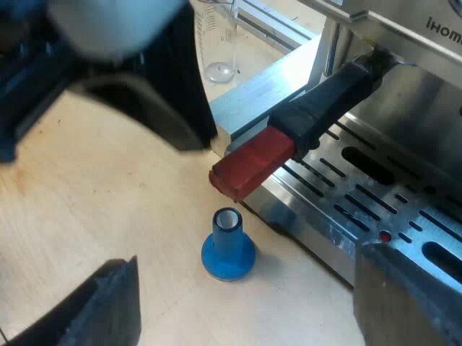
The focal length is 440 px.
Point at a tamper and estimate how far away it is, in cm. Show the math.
Position in the image: (228, 251)
Edge pixels: (203, 244), (254, 244)
Size in the image = 254 - 203 = 51 px
Actual size: about 4.8 cm
Distance = focal length * actual size / size in the image = 440 * 4.8 / 51 = 41.4 cm
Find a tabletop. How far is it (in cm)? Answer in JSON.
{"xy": [108, 210], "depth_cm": 45.0}
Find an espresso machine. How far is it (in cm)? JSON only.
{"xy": [415, 122], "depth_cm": 40.1}
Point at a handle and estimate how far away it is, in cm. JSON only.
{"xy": [325, 101], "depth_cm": 26.1}
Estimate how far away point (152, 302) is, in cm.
39.1
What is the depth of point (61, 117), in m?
0.529
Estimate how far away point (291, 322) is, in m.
0.381
